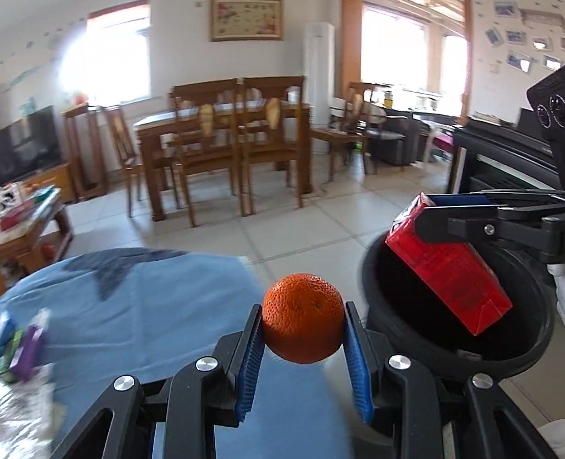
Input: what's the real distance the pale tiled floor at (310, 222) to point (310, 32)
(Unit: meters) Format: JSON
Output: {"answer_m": 2.84}
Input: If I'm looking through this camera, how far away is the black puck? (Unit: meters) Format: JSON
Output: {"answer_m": null}
